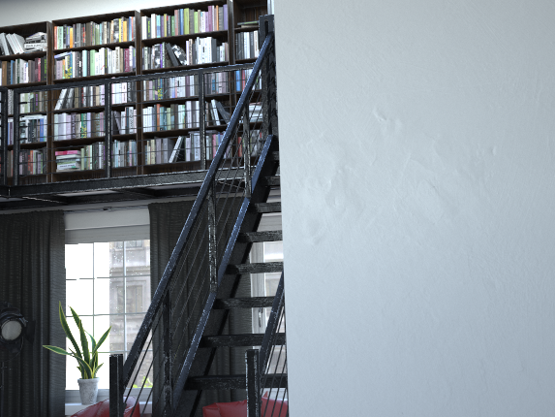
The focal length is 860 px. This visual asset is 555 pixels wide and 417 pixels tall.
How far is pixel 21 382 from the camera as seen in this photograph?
27.0 ft

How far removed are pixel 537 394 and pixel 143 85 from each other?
597 centimetres

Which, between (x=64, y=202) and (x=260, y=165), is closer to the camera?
(x=260, y=165)

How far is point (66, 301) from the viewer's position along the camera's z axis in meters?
8.23

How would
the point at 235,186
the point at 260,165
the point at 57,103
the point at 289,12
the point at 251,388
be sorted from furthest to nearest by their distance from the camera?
the point at 57,103 → the point at 235,186 → the point at 260,165 → the point at 251,388 → the point at 289,12

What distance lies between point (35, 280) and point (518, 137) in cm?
644

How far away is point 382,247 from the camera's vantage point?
2.70m

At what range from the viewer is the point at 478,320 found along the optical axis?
2.59m

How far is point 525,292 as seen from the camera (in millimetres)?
2551

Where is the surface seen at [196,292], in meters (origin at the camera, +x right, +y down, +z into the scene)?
(-0.71, 0.73, 7.74)

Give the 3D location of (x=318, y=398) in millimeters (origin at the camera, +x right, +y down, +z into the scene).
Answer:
(130, 592, 2731)

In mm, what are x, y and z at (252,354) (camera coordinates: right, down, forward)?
(-90, 542, 3272)

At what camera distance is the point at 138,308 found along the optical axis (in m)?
8.20

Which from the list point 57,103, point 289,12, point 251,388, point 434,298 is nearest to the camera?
point 434,298

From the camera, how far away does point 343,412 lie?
270cm

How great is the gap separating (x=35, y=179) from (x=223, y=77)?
2.18 metres

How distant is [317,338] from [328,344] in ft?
0.14

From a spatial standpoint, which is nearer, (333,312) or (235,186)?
(333,312)

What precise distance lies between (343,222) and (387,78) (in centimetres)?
49

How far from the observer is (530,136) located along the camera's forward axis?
8.45 ft

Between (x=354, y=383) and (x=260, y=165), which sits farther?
(x=260, y=165)

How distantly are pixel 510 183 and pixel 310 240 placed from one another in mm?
661

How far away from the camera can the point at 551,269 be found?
2.53 m
